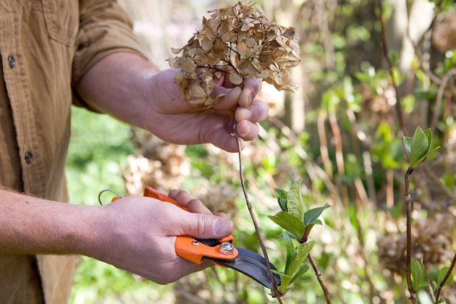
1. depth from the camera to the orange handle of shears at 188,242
82.1cm
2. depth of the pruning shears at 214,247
82.4cm
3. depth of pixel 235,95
88.9cm
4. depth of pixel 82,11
117.5cm
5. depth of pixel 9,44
95.7cm
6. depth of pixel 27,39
100.3cm
